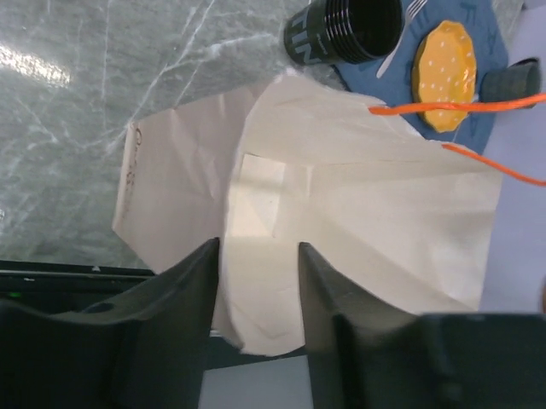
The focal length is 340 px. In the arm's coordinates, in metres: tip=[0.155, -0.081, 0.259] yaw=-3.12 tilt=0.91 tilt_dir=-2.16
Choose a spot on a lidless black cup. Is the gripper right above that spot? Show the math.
Lidless black cup: pixel (376, 19)
Going straight down, the gripper lands at: (124, 187)
Offset right in the picture ≈ 0.261 m
Offset up in the picture ≈ 0.190 m
Picture right, in the arm's axes = (cos(yaw), sin(yaw)) = (cos(-3.12), sin(-3.12)) = (-1.000, -0.022)
Picture up, in the arm's axes = (-sin(yaw), cos(yaw)) = (0.022, -1.000)
Move = offset right × picture right + offset up × picture up = 0.261 × (-1.000, -0.022) + 0.190 × (0.022, -1.000) = (-0.257, -0.196) m
Goal = tip + move = (0.155, -0.081) + (-0.257, -0.196) = (-0.102, -0.277) m
Length of the move = √((-0.257)² + (-0.196)²) = 0.323 m
Lined up (within 0.02 m)? 0.323 ≥ 0.02, so no
